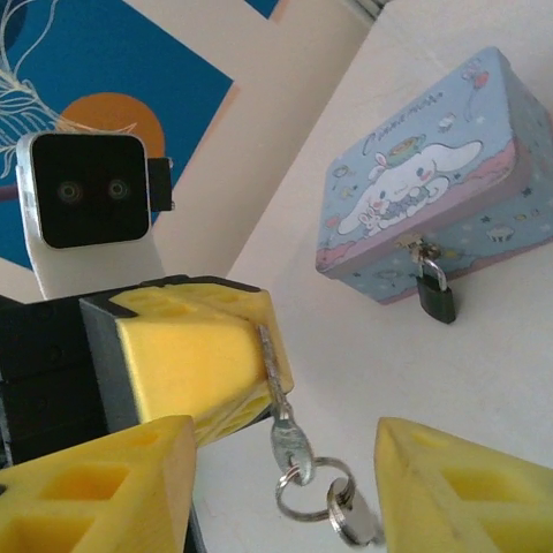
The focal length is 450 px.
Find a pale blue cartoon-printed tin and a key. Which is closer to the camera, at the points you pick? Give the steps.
Pale blue cartoon-printed tin: pixel (461, 175), depth ≈ 28.3 cm
Key: pixel (293, 448), depth ≈ 11.4 cm
Compare the depths: 11.4 < 28.3
Closer to the camera: key
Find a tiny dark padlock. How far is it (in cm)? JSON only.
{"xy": [436, 294], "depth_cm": 32.3}
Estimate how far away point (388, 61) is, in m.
0.598
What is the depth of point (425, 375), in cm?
33.3
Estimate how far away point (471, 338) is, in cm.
31.4
